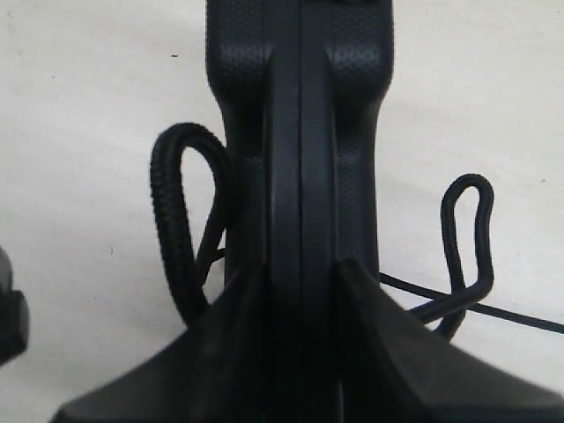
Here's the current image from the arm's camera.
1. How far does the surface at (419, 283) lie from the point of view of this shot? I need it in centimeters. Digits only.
32.3
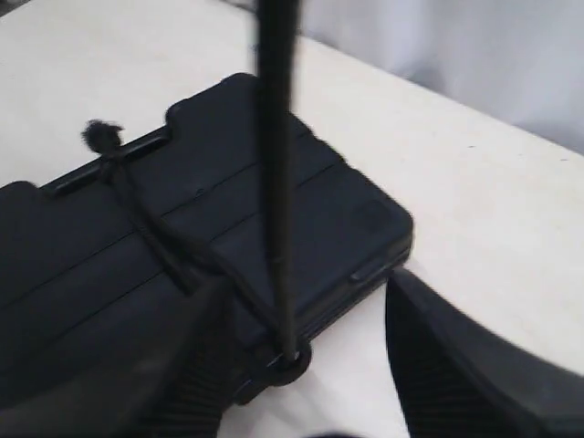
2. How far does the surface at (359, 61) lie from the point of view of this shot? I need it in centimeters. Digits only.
47.6
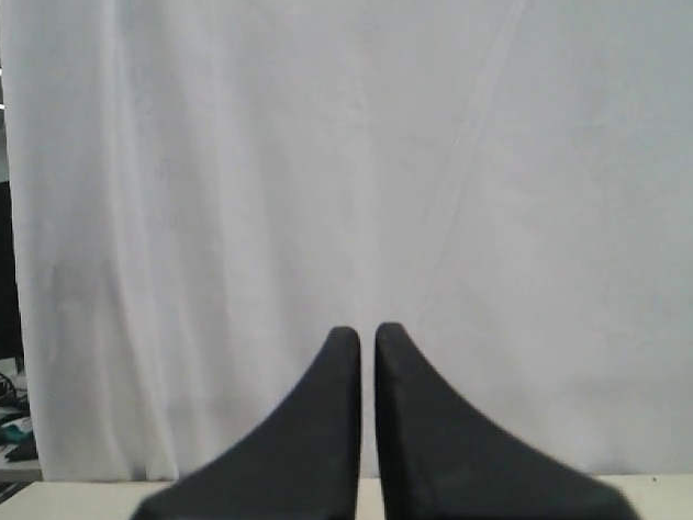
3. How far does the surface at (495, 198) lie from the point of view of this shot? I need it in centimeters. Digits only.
69.7
